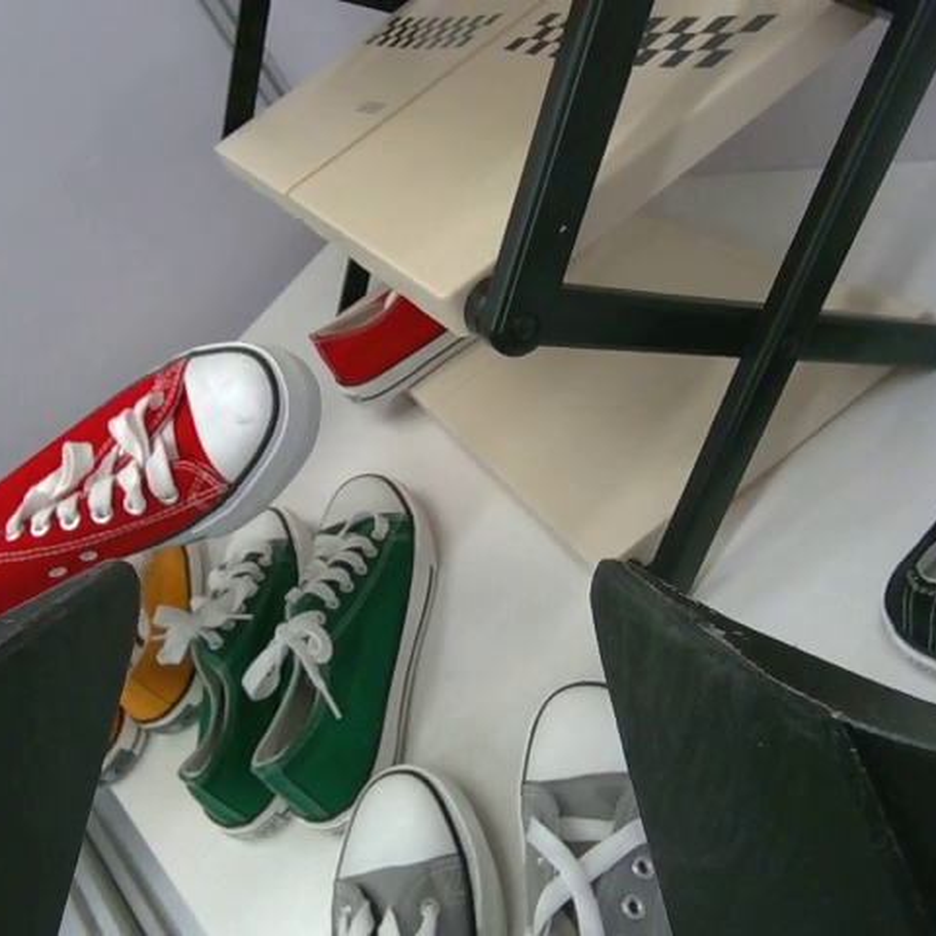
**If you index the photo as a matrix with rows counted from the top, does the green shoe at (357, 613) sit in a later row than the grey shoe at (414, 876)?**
No

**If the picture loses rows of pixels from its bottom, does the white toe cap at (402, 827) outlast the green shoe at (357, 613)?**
No

